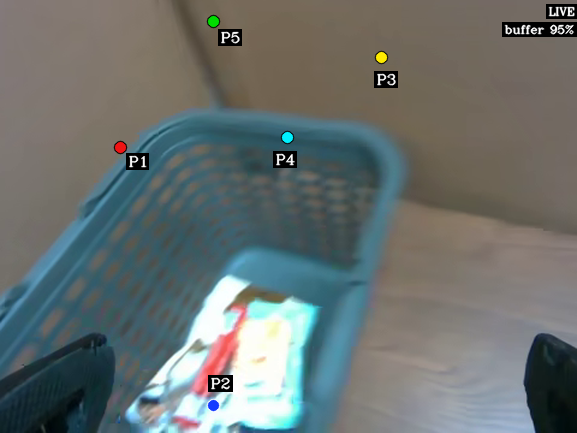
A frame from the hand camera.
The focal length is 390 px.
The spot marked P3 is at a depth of 50.1 centimetres.
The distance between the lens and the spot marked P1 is 59.5 centimetres.
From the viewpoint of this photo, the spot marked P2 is 46.6 centimetres away.
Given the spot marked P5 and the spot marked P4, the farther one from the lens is the spot marked P5.
